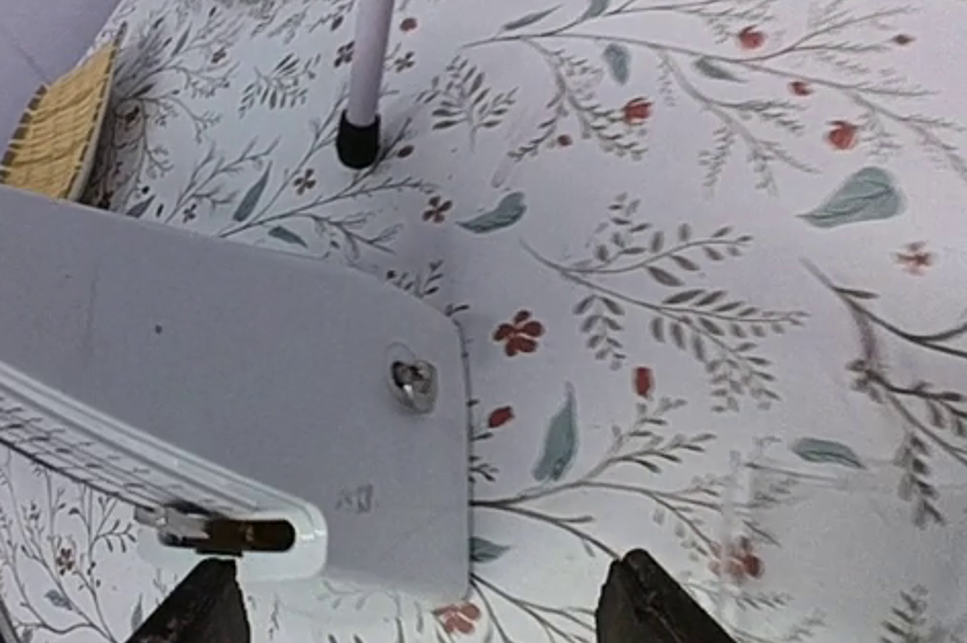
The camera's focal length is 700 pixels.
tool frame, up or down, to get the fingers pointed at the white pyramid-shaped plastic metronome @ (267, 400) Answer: down
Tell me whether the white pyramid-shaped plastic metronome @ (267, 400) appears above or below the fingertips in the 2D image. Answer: above
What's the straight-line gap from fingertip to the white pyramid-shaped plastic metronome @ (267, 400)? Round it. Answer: 8 centimetres
